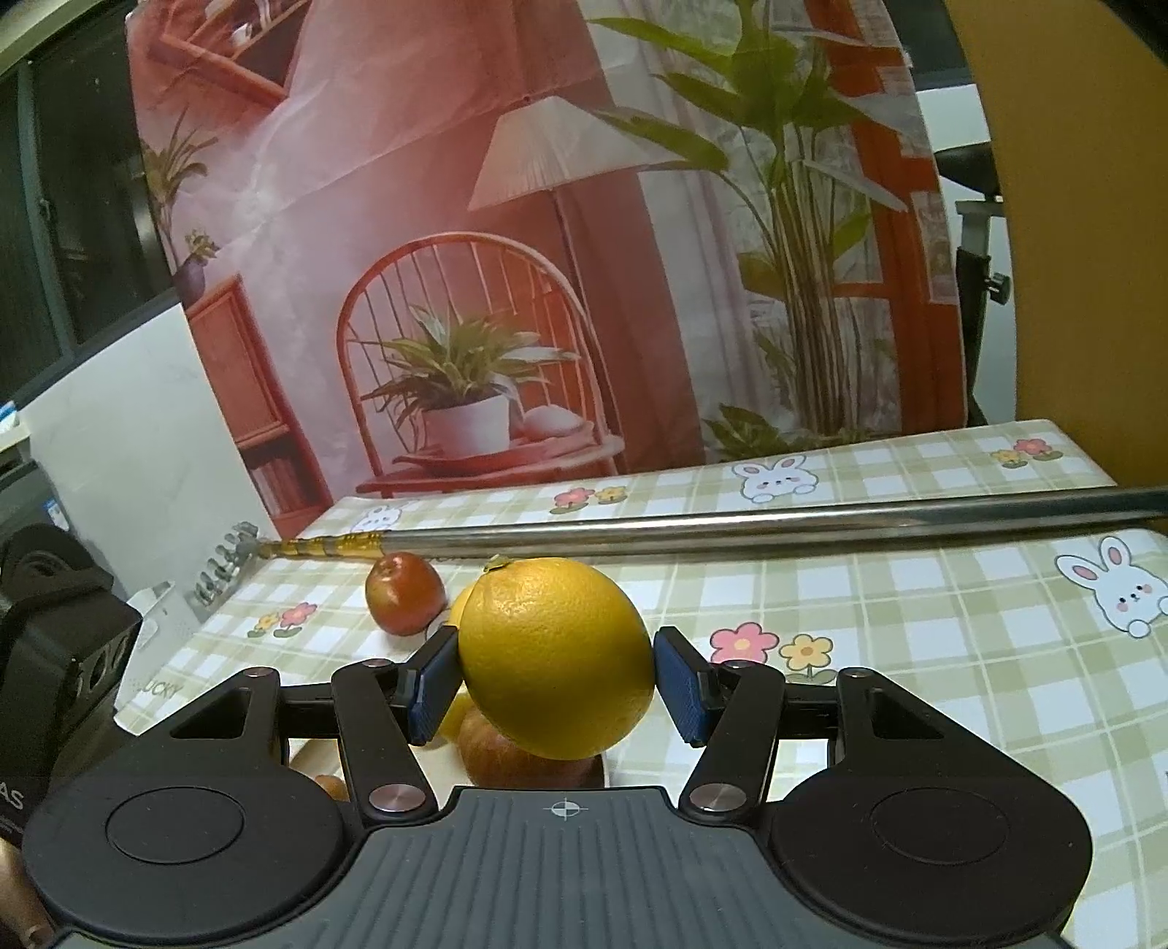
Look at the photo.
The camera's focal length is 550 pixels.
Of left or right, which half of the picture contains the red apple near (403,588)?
Left.

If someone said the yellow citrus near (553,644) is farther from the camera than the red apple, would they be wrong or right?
Wrong.

